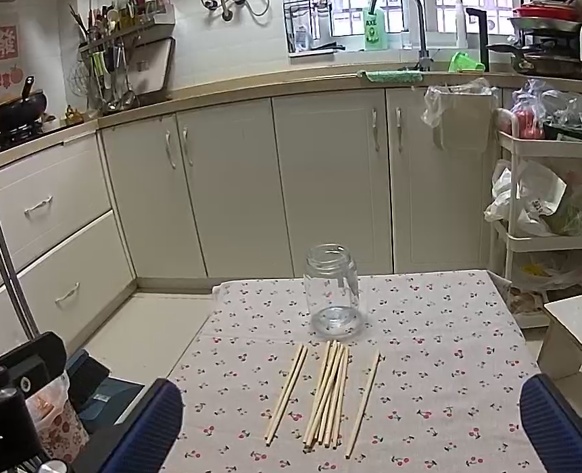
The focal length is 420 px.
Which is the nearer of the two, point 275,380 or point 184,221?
point 275,380

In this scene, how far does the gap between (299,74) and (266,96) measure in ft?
1.643

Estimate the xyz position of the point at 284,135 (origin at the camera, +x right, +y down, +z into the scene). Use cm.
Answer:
(-2.6, -34.5, 140.1)

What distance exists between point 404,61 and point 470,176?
720 mm

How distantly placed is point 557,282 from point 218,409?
43.09 inches

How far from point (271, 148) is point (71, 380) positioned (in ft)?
3.227

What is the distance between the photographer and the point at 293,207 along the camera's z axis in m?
1.500

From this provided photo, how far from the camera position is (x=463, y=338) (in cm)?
58.0

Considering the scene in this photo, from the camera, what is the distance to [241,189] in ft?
4.990

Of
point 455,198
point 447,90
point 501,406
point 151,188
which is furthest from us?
point 151,188

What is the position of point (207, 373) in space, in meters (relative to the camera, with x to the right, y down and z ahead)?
(-0.130, 0.203, 0.599)

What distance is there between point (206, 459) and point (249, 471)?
58 mm

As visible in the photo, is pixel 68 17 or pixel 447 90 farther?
pixel 68 17

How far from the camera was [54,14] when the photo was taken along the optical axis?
1802mm

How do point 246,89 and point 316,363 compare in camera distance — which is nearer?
point 316,363

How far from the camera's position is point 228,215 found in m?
1.583

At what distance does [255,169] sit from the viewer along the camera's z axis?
4.850ft

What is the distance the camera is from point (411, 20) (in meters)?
1.708

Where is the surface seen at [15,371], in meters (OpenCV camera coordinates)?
(-0.107, 0.048, 0.127)

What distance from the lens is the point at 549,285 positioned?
110.7cm

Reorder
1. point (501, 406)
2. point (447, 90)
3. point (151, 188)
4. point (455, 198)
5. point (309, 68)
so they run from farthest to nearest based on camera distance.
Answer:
point (309, 68) → point (151, 188) → point (455, 198) → point (447, 90) → point (501, 406)

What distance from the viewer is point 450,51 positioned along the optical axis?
1624 mm

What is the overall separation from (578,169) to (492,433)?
3.103 feet
